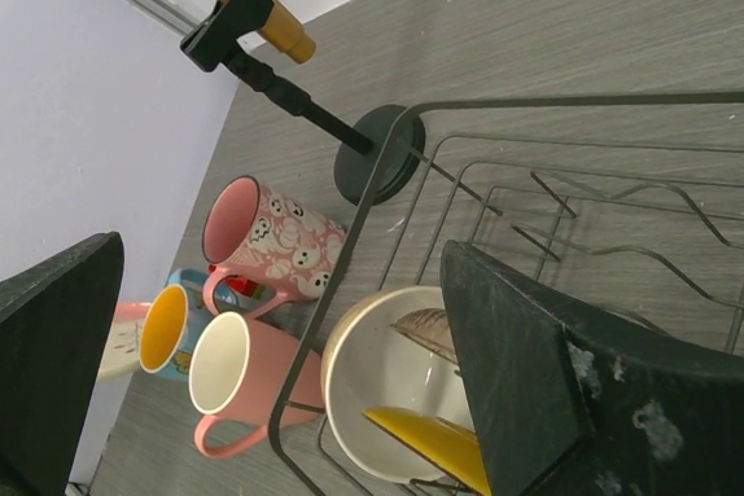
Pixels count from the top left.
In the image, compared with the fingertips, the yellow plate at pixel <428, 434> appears lower.
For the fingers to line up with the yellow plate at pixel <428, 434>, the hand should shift 6.0 cm to the right.
